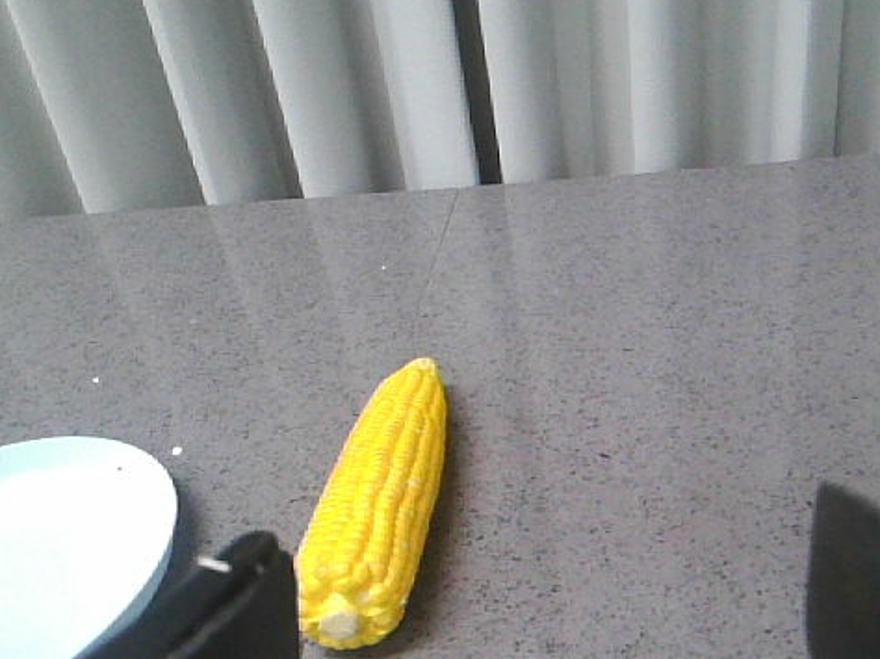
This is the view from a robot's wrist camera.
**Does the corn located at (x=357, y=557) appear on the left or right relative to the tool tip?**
Left

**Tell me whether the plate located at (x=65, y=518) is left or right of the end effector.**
Left

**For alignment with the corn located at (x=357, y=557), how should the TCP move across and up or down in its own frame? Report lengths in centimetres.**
7.4 cm left / 13.0 cm down

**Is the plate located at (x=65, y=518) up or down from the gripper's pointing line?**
Down

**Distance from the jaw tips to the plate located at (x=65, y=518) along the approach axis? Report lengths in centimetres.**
~29.1 cm

